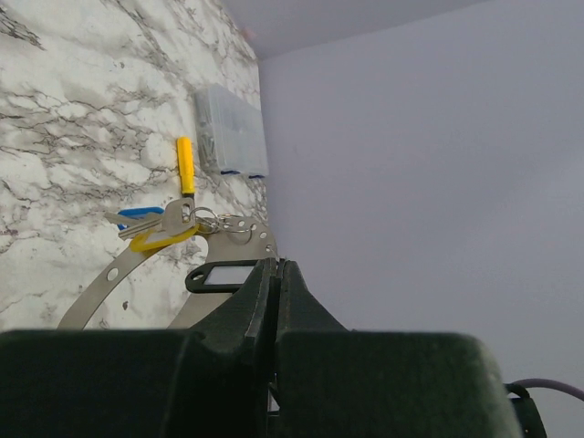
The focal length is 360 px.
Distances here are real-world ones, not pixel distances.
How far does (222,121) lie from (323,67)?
0.432 meters

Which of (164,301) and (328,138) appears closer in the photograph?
(164,301)

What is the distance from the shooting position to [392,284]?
0.769 metres

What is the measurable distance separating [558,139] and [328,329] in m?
0.827

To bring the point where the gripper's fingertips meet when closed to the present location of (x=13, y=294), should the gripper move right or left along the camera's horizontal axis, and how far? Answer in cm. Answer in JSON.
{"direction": "left", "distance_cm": 21.0}

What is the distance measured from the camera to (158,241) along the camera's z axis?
0.229m

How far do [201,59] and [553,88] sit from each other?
27.03 inches

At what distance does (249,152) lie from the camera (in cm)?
65.1

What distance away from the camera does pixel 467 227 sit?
73.5cm

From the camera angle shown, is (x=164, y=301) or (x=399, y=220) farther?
(x=399, y=220)

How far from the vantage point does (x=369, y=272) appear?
0.786 m

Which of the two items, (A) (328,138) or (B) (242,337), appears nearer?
(B) (242,337)

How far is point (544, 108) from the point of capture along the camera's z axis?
0.711m

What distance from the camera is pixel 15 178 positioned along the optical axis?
28.2 cm

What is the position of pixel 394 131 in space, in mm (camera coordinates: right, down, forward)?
(225, -207, 806)

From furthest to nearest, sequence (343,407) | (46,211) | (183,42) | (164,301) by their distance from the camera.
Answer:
(183,42) → (164,301) → (46,211) → (343,407)

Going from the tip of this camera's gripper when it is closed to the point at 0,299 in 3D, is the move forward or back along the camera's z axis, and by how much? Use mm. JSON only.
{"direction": "forward", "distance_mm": 113}

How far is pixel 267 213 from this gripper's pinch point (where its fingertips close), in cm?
71.9

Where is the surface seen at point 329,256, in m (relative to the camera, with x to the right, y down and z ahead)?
(0.079, 0.076, 0.814)

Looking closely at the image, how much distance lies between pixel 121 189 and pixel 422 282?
60.4cm

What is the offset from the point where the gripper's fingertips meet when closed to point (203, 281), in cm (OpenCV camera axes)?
(-4.3, 1.2, 4.4)

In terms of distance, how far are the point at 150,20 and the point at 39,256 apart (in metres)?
0.353

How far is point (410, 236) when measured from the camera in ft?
2.521

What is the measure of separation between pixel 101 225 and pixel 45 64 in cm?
15.5

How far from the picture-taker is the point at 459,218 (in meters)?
0.742

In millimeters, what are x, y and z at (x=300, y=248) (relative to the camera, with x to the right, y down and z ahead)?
(13, 59, 835)

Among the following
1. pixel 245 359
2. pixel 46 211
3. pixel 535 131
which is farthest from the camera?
pixel 535 131
